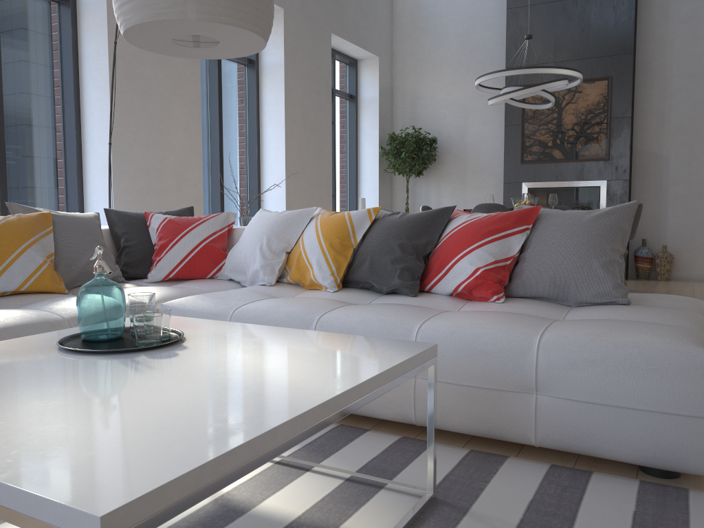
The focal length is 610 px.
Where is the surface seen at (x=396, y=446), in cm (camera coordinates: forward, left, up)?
(206, -15, -62)

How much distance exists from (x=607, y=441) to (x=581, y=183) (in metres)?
6.22

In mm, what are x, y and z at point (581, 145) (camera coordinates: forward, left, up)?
(7453, -2803, 1450)

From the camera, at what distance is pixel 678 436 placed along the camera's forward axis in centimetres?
172

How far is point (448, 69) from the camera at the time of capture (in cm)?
854

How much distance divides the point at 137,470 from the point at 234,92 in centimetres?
621

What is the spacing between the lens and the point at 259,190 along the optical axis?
22.4 feet

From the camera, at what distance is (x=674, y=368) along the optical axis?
1723 millimetres

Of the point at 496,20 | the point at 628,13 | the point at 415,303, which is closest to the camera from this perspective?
the point at 415,303

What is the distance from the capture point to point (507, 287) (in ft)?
8.61

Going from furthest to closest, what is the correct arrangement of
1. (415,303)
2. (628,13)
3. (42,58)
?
(628,13) > (42,58) > (415,303)

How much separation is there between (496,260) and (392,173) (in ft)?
21.7

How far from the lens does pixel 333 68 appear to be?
8135 millimetres

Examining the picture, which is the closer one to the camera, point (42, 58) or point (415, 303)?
point (415, 303)

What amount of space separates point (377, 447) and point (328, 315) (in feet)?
1.76

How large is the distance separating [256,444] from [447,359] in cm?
118

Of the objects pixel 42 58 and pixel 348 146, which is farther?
pixel 348 146

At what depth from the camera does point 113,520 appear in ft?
2.38

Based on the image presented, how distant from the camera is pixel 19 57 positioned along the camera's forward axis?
4484 millimetres

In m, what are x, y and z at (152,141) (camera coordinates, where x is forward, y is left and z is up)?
(5.02, 1.64, 1.01)

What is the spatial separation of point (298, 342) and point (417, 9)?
8060 millimetres

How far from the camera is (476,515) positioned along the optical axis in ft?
5.21

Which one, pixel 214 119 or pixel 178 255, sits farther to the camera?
pixel 214 119
